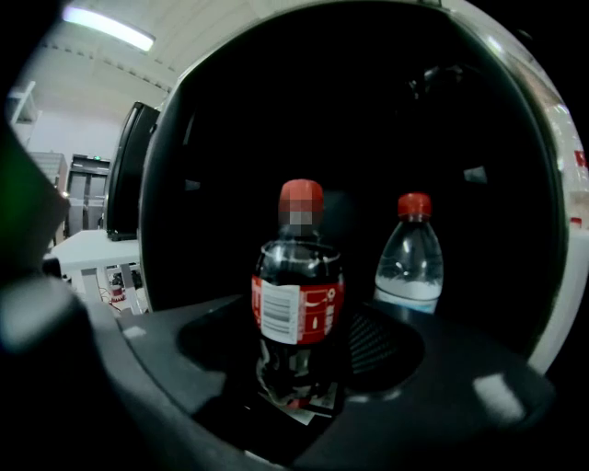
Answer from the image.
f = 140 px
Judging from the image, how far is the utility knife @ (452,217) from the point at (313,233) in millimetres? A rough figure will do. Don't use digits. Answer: Not in frame
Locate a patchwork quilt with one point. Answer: No patchwork quilt visible
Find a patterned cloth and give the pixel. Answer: Can't see any patterned cloth
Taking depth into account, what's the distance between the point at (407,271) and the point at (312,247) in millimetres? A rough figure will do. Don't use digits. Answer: Eighty-seven millimetres
